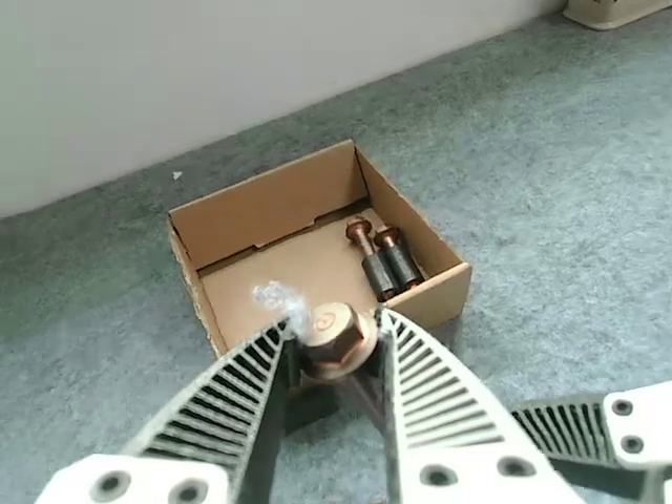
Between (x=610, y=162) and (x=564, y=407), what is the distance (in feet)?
1.107

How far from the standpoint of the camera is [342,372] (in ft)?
0.370

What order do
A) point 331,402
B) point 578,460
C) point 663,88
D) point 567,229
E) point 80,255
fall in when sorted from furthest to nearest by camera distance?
1. point 663,88
2. point 80,255
3. point 567,229
4. point 331,402
5. point 578,460

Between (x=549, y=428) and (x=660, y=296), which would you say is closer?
(x=549, y=428)

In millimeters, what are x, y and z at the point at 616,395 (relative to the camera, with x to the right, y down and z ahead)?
(74, 38, 125)

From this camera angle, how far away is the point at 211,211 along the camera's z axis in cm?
34.6

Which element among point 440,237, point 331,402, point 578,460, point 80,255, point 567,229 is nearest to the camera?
point 578,460

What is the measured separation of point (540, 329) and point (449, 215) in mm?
115

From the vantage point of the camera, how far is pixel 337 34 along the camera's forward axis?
47.9 centimetres

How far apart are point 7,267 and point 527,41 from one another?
0.582m

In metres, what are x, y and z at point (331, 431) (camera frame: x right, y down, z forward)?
(-0.003, 0.103, 0.275)

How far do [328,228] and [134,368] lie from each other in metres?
0.173

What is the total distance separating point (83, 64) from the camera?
395 millimetres

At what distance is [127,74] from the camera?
0.415m

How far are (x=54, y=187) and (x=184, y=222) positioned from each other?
0.192 m

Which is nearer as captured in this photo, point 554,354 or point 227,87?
point 554,354

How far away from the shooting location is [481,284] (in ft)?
1.087

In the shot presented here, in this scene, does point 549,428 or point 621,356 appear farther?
point 621,356

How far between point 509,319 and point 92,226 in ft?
1.155

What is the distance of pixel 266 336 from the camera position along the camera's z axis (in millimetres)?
118

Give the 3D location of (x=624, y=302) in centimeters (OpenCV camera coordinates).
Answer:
(18.7, 3.3, 30.9)

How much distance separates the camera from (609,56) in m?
0.512

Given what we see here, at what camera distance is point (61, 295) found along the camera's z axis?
1.209ft
